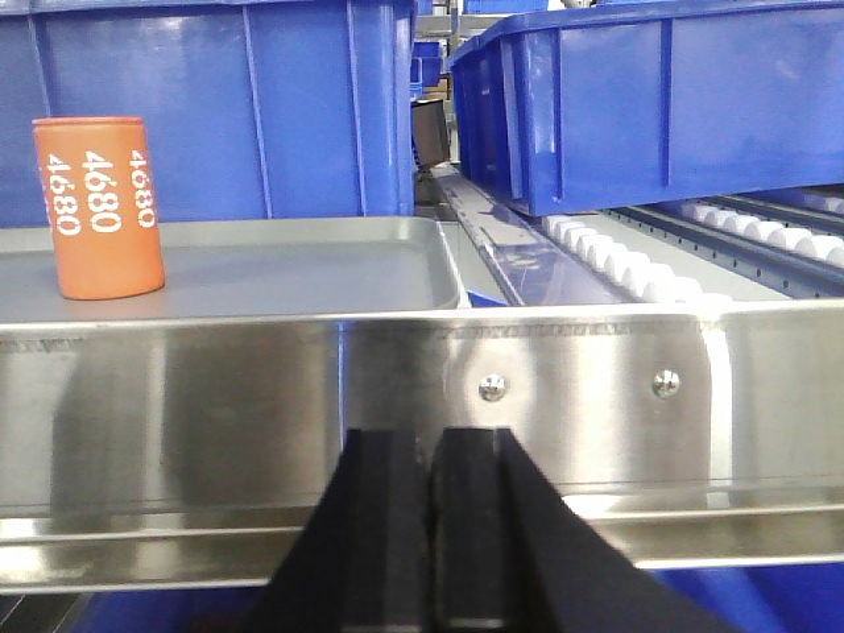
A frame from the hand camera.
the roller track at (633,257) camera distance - 412mm
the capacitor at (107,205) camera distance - 299mm
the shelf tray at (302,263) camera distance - 386mm
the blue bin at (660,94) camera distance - 598mm
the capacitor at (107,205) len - 82mm
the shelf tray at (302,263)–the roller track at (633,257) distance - 206mm
